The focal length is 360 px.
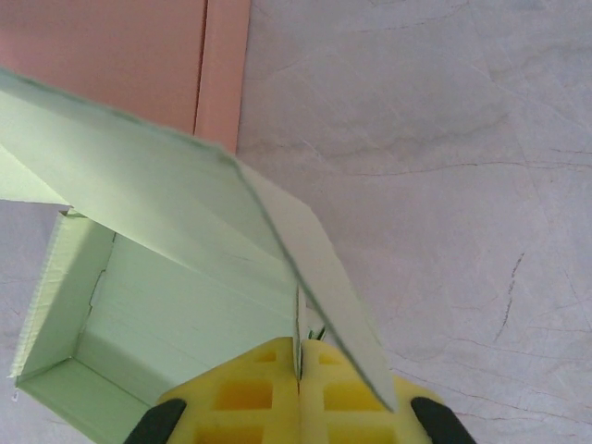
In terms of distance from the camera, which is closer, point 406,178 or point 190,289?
point 406,178

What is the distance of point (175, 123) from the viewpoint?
17.4cm

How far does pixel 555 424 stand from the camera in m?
0.172

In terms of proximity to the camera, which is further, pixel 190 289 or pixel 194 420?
pixel 190 289

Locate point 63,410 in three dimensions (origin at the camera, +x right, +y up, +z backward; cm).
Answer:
(-12.6, -10.3, -19.8)

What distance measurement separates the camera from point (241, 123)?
0.210 m

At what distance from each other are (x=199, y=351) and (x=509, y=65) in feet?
0.725

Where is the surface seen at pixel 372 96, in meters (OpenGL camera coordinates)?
(0.042, 0.067, -0.191)

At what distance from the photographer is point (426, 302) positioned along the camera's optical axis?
186mm

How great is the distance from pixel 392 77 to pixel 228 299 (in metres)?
0.148

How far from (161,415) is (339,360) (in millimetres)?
37

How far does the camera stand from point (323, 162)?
0.649 feet

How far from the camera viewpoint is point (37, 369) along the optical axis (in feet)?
0.691

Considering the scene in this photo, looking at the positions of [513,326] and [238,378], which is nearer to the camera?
[238,378]

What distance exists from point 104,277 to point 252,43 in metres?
0.167

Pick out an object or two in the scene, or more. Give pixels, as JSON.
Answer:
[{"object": "slanting lid", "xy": [166, 185]}]

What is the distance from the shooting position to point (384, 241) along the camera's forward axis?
0.625ft

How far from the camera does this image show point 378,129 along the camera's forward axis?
19.0 centimetres
